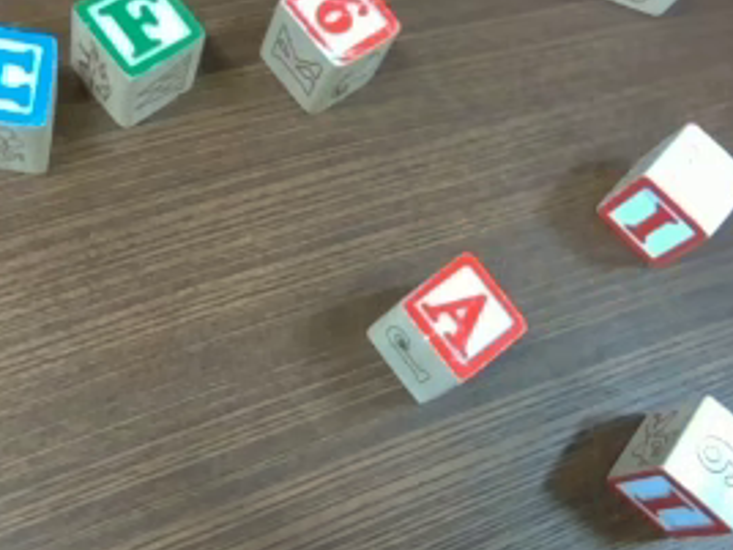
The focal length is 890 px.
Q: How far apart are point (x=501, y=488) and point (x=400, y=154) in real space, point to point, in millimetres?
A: Roughly 115 millimetres in a straight line.
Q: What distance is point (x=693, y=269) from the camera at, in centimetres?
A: I'd estimate 33.2 centimetres.
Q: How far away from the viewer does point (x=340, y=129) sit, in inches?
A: I'd estimate 12.0 inches.
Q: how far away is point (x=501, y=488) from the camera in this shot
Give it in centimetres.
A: 28.0 centimetres, roughly.
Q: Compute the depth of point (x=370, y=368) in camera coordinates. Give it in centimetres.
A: It's roughly 27.9 centimetres from the lens.
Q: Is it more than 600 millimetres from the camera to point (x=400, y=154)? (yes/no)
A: No.
